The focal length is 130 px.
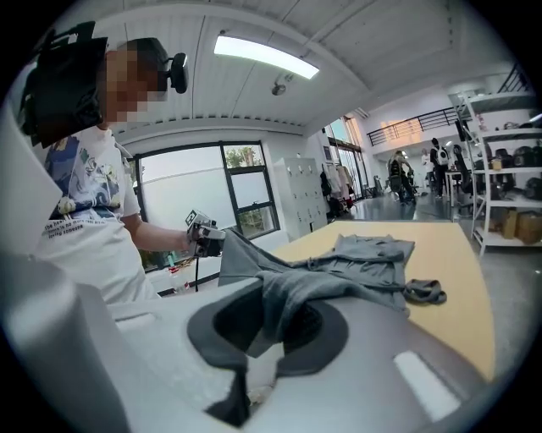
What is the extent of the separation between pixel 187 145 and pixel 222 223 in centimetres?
177.8

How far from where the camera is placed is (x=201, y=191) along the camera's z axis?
2.27 m

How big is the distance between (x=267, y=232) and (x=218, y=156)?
2.01 m

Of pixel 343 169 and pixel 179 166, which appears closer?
pixel 179 166

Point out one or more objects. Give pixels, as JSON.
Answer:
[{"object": "dress", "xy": [363, 262]}]

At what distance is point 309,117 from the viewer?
2590 millimetres

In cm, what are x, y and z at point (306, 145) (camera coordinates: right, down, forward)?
(96.0, -201.9, 321.9)

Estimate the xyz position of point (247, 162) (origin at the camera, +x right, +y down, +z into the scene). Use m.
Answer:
(-0.557, -1.230, 2.717)

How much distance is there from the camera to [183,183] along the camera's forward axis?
2.10 meters

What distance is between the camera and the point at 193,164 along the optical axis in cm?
218.3

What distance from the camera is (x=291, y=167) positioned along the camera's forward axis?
237.4 cm

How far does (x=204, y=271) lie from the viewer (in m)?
2.01

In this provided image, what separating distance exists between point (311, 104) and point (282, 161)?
1432 millimetres

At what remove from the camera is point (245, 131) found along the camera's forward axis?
2.35 meters

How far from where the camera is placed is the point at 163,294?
158.3 centimetres

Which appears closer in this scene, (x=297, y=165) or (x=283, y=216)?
(x=297, y=165)

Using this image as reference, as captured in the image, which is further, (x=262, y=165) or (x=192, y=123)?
(x=262, y=165)

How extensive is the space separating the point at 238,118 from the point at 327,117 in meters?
2.02
